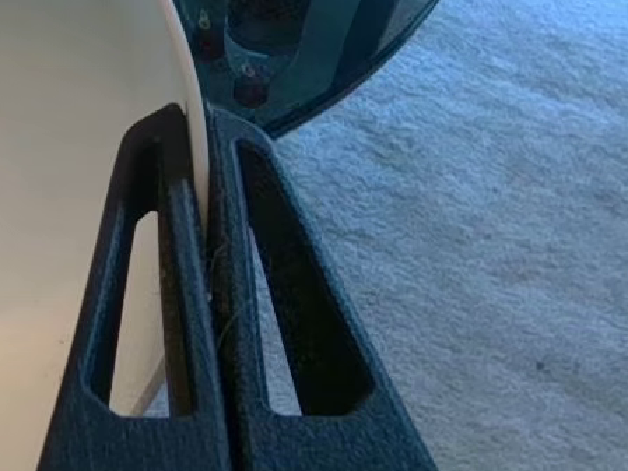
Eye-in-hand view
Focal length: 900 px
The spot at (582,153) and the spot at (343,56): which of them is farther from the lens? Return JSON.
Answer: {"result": "spot at (582,153)"}
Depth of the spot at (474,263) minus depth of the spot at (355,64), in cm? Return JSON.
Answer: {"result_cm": 50.0}
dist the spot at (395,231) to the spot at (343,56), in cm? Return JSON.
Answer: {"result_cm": 51.5}
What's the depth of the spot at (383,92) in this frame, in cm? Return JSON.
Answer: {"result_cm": 119.1}
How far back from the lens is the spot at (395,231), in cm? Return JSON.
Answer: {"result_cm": 105.9}
